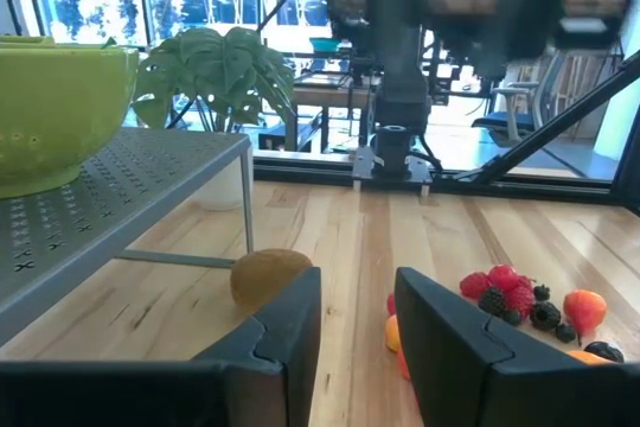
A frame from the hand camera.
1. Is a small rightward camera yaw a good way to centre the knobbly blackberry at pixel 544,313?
Yes.
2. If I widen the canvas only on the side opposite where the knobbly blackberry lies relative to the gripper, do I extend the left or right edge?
Left.
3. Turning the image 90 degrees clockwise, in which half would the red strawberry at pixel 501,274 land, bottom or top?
Bottom.
